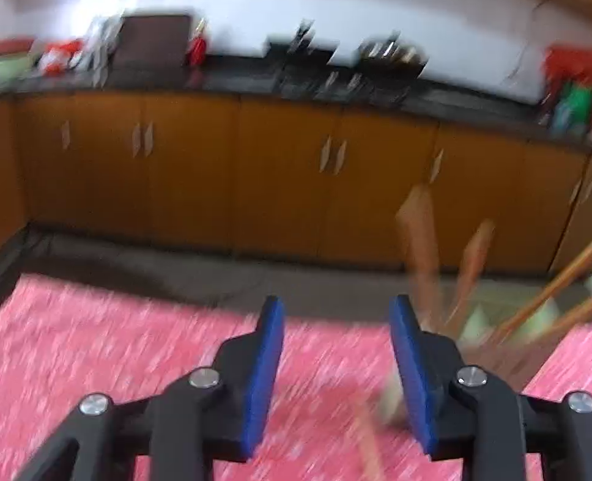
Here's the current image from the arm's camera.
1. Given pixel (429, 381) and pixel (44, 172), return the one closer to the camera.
pixel (429, 381)
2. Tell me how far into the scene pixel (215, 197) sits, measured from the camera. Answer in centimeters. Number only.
150
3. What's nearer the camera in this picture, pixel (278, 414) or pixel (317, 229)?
pixel (278, 414)
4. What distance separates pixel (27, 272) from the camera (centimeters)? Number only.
141
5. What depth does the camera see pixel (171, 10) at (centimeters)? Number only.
162
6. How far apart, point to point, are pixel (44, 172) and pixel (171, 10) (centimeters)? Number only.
104
